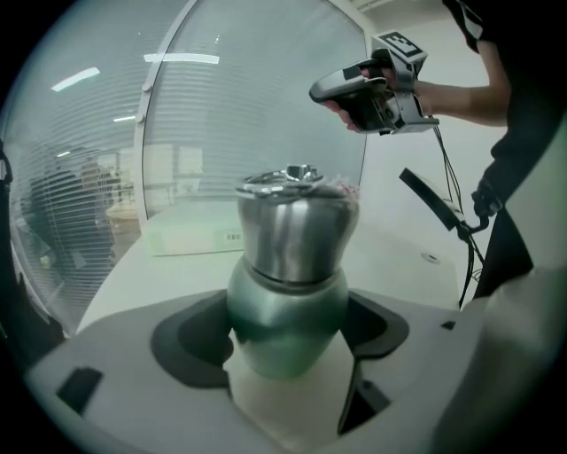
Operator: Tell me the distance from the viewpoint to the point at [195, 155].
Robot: approx. 352 millimeters
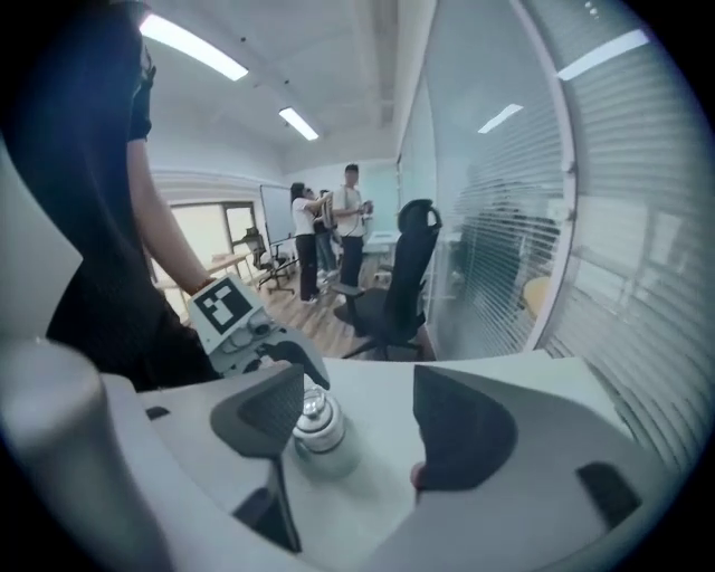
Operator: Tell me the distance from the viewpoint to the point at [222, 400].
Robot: approx. 49 millimeters
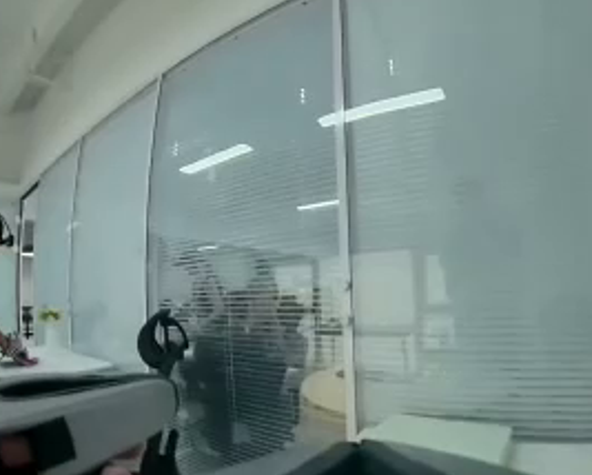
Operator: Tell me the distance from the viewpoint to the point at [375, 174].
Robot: approx. 971 millimeters
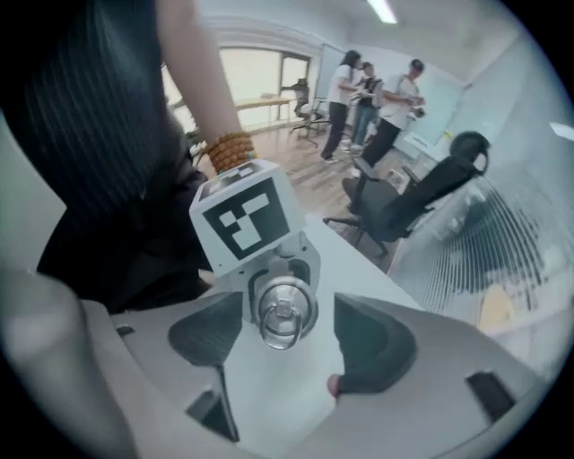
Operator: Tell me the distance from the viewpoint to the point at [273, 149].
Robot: approx. 2240 millimeters
